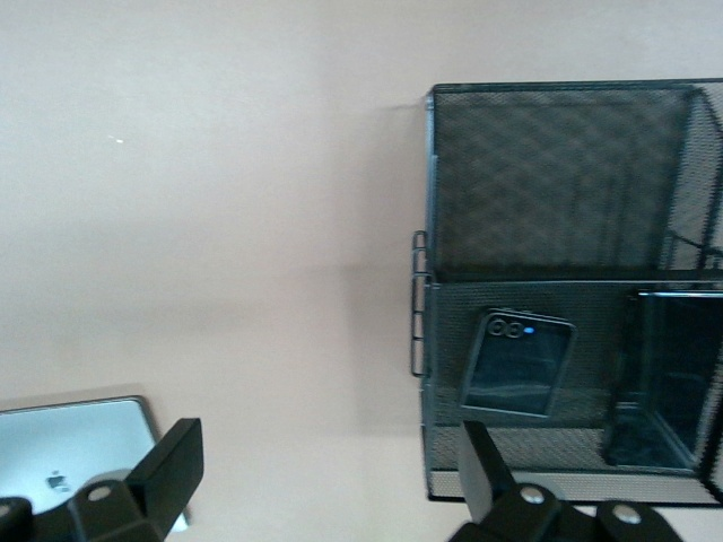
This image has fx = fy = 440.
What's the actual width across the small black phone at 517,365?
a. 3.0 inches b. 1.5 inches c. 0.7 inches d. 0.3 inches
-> a
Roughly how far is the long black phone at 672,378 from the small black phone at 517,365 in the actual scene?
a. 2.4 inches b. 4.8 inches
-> b
